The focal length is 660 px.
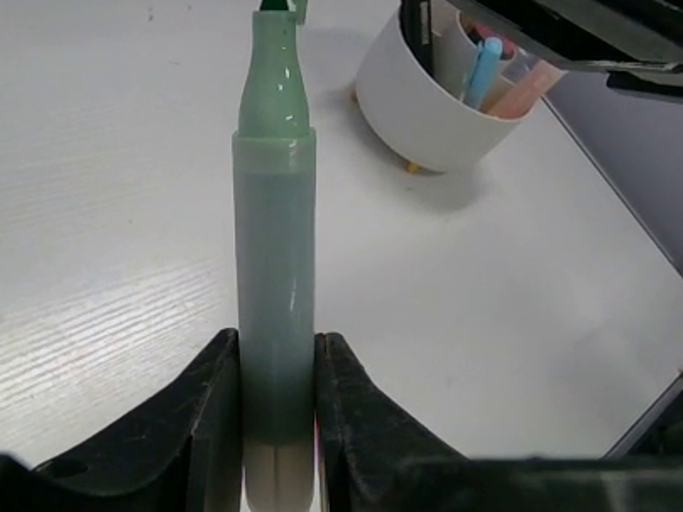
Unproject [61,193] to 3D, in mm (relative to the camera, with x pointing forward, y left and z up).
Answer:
(423, 183, 41)

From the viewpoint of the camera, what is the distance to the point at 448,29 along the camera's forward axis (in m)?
0.565

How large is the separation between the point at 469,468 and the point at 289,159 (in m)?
0.080

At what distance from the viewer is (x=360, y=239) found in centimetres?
54.0

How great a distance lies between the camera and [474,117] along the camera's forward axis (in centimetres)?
54.7

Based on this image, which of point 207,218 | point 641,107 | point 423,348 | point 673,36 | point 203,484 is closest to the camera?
point 203,484

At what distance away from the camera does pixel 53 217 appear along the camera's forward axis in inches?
16.21

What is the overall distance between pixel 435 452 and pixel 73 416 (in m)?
0.326

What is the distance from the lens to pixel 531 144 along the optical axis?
752 millimetres

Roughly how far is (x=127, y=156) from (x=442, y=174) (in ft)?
0.992

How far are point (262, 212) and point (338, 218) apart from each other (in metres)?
0.428

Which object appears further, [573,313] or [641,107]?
[641,107]

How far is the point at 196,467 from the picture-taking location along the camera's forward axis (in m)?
0.073

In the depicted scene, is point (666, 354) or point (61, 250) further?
point (666, 354)

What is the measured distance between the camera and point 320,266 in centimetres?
50.3

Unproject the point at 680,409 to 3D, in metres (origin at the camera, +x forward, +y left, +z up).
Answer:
(0.630, -0.317, -0.145)

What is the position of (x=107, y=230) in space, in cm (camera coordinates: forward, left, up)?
(42.7, 15.4, 1.7)

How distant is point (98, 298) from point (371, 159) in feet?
0.944

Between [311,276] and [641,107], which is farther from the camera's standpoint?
[641,107]

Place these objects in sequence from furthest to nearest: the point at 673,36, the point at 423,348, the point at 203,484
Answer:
the point at 423,348 → the point at 673,36 → the point at 203,484

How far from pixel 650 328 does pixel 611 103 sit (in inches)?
11.63

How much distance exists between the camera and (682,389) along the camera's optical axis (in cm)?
65.0

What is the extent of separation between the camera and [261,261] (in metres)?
0.114
